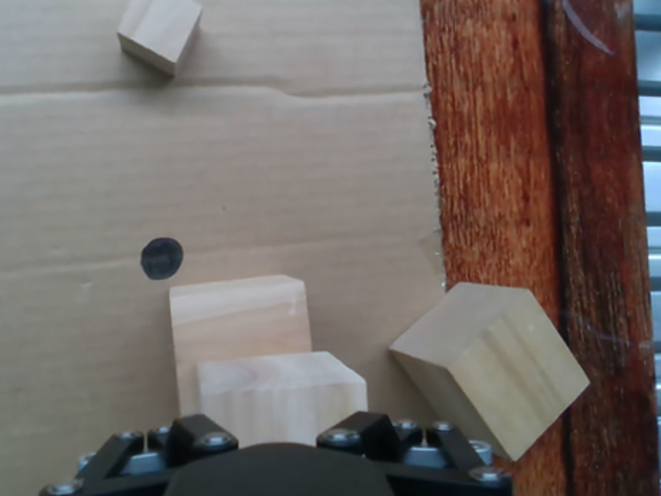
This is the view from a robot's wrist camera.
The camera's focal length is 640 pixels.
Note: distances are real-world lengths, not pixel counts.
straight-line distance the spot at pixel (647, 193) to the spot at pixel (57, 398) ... 36.0 centimeters
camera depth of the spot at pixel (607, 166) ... 40.0 centimeters
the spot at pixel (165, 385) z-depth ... 33.1 centimeters
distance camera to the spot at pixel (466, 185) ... 37.8 centimeters
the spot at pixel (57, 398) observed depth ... 31.9 centimeters
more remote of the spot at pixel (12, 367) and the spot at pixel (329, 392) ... The spot at pixel (12, 367)
